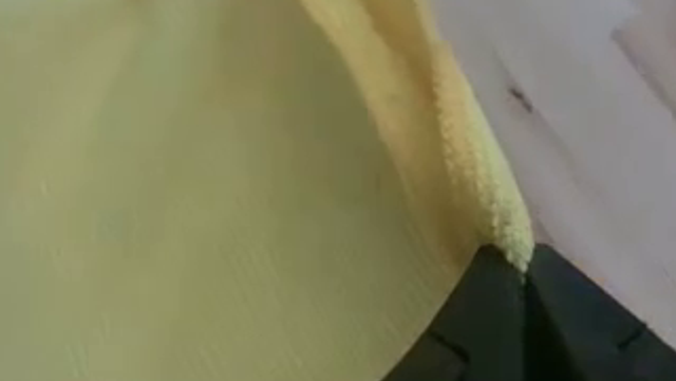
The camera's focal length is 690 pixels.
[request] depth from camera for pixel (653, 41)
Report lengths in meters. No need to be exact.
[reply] 0.25 meters
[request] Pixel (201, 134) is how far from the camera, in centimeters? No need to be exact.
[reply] 17 centimeters
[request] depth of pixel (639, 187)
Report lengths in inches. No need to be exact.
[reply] 9 inches
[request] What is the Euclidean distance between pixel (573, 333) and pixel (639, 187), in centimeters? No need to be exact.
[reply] 18 centimeters
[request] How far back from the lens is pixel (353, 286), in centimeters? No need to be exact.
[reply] 17 centimeters
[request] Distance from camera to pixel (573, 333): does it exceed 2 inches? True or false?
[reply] true
